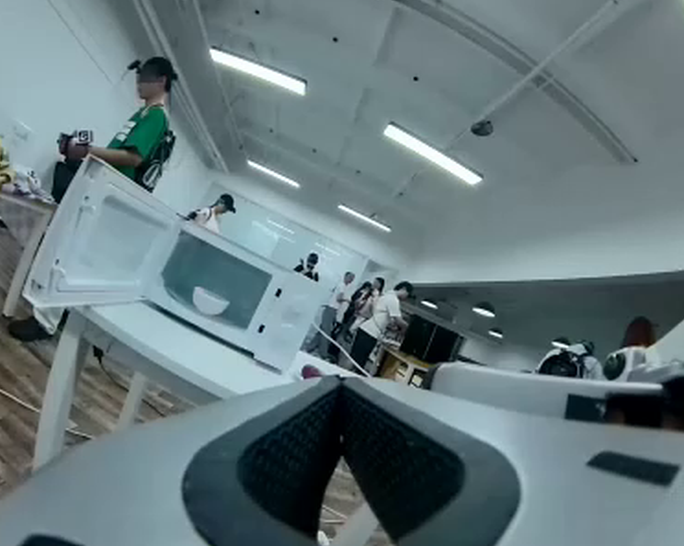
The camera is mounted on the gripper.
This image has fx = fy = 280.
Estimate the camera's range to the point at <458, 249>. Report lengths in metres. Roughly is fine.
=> The point at <458, 249> sits about 4.48 m away.
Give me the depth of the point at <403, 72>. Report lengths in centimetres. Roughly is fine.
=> Looks like 263 cm.
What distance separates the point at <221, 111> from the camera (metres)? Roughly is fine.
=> 4.38 m, roughly.
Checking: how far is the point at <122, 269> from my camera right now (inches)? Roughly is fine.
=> Maybe 20 in.
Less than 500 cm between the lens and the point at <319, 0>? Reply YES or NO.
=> YES.
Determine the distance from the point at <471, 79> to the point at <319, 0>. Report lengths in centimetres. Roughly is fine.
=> Best guess: 181 cm.
